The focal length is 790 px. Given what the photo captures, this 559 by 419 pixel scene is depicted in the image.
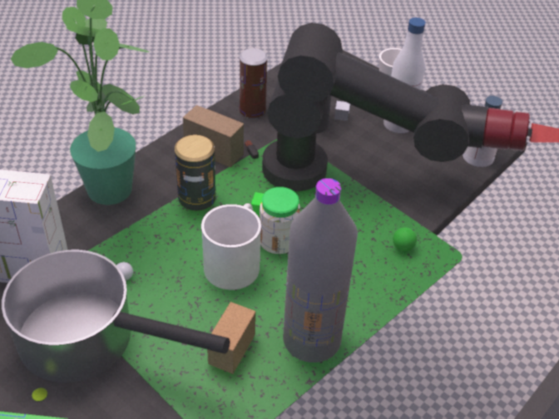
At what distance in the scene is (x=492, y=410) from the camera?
2.111 metres

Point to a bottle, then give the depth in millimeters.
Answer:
(319, 275), 1015 millimeters

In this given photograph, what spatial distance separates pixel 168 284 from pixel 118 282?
106 mm

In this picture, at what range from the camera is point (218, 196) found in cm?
139.3

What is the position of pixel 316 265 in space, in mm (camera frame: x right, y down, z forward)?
(47, 72, 1002)

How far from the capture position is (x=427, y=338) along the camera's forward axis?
7.452ft

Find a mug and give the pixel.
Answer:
[231, 258]

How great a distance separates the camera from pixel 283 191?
1.263 meters

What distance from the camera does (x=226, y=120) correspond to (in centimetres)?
143.0

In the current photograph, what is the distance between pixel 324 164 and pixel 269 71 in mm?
354

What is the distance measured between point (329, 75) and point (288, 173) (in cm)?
22.7

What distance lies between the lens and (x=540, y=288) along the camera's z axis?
242.2 cm

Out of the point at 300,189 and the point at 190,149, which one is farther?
the point at 300,189

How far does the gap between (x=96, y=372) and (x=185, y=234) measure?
0.981 feet

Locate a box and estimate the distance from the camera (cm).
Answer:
[17, 219], 113.0 cm

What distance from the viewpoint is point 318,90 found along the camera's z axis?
4.114 ft

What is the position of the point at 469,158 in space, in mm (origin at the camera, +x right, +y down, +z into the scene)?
(358, -96, 1479)

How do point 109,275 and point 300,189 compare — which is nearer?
point 109,275

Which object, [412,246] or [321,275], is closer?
[321,275]

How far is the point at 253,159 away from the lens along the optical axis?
1.469 meters
